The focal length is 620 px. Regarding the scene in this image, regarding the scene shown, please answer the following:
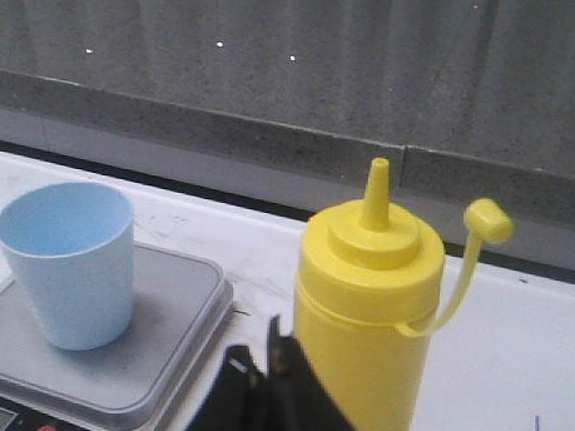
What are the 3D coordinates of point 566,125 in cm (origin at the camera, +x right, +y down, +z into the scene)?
(22.9, -7.3, 52.5)

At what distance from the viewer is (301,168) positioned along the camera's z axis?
1.732 ft

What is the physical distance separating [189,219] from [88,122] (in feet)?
0.464

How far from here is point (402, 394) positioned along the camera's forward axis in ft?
0.940

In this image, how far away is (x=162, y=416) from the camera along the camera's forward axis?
0.361 metres

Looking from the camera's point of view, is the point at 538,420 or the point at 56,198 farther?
the point at 538,420

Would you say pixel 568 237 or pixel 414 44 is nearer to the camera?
pixel 568 237

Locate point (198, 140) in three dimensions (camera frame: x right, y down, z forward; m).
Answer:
(-0.080, -0.067, 0.548)

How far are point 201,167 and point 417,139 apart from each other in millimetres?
201

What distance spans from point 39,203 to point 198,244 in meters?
0.184

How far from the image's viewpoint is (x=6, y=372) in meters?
0.354

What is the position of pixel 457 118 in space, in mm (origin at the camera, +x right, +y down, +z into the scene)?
(143, -82, 532)

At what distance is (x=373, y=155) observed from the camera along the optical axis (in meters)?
0.496

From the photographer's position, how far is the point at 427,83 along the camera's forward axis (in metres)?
0.595

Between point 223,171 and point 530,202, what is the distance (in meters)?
0.259

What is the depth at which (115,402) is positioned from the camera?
1.123 ft

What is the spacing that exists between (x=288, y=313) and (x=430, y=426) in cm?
12.8

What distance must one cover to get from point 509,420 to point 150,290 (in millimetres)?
244

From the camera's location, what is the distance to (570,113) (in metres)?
0.548

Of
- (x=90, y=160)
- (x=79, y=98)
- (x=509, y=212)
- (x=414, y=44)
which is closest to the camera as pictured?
(x=509, y=212)

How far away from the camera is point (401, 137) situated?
49.9 centimetres

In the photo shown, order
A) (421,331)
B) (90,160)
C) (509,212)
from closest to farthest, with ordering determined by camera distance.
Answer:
(421,331) < (509,212) < (90,160)

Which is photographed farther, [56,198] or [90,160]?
[90,160]
